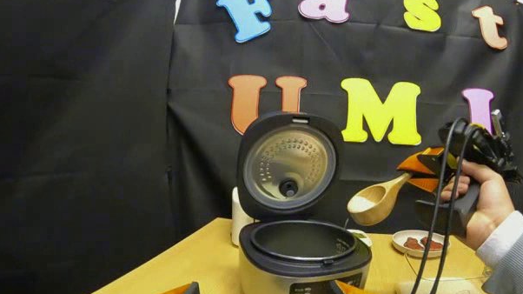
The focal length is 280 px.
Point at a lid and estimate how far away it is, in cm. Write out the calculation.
Pixel: (289, 141)
Edge pixels: (237, 165), (337, 165)
Size in the image = 337 − 237 = 100 px
Real size ≈ 19.9 cm
Distance = focal length × real size / size in the image = 280 × 19.9 / 100 = 55.7 cm
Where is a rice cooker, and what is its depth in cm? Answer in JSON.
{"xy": [289, 189], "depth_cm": 55.9}
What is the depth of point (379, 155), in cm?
104.9
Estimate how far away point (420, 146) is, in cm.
102.1
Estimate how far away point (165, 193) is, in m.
1.106
